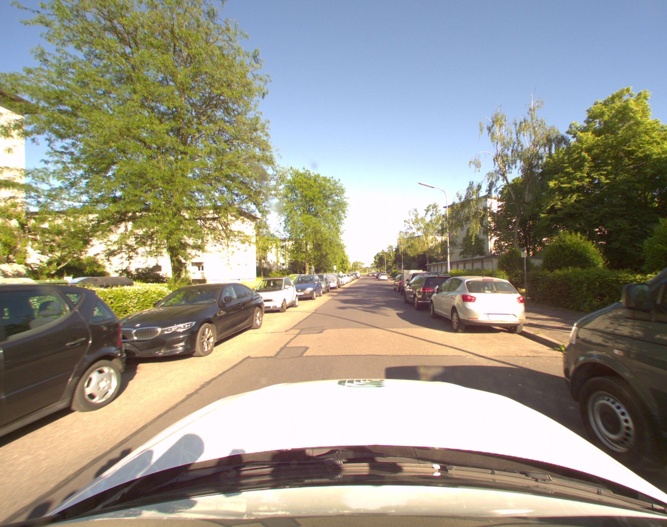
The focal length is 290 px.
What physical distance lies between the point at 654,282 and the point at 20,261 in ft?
96.6

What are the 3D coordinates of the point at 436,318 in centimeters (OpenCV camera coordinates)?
(343, 182, 932)

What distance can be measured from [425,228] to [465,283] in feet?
160

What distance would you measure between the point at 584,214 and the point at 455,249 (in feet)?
121

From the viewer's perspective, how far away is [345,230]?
56945 millimetres

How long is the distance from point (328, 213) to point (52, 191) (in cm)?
4577

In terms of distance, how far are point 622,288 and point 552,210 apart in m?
38.9

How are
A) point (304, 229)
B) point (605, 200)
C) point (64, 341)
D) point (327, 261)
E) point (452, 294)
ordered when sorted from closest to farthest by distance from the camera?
point (64, 341), point (452, 294), point (605, 200), point (304, 229), point (327, 261)

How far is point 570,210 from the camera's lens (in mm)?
28504

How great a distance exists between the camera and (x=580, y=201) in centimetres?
2835

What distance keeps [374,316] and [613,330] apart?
7868 mm

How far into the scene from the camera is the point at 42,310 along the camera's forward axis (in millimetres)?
3658

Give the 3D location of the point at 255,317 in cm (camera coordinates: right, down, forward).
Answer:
(-225, 157, 862)

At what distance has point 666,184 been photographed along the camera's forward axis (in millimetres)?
24459

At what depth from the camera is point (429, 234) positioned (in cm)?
5355

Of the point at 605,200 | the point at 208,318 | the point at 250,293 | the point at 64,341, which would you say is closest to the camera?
the point at 64,341

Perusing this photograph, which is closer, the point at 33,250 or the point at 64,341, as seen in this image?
the point at 64,341

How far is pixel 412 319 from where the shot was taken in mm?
9231

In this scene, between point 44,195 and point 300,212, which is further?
point 300,212

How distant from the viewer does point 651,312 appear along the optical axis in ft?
6.06

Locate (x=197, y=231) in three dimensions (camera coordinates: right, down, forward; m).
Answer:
(-6.28, -1.45, 14.07)

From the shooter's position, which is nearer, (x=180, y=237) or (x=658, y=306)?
(x=658, y=306)

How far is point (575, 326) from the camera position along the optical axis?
257 centimetres
